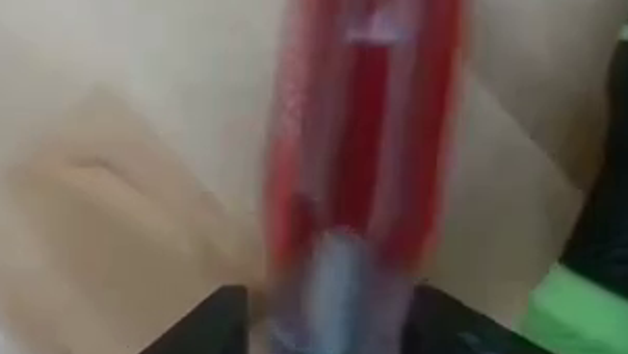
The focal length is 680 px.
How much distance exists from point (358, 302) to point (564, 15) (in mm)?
55

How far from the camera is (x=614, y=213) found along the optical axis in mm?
93

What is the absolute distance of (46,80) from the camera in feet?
0.359

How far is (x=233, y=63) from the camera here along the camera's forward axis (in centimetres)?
10.9

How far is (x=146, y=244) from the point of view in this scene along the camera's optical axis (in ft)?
0.362

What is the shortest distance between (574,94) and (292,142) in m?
0.045

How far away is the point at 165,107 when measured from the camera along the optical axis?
10.9 centimetres

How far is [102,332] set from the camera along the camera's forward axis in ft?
0.365

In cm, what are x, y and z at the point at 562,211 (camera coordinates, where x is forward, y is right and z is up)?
(10.9, 3.9, -0.5)

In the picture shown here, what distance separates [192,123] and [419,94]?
1.47 inches

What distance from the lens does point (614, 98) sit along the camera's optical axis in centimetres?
9.4

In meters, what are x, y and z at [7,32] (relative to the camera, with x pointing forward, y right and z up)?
(0.109, -0.051, 0.024)

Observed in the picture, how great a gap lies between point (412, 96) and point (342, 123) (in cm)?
1.0

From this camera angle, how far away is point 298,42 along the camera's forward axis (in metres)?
0.098

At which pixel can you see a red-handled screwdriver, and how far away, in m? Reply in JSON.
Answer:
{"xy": [356, 128], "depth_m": 0.094}
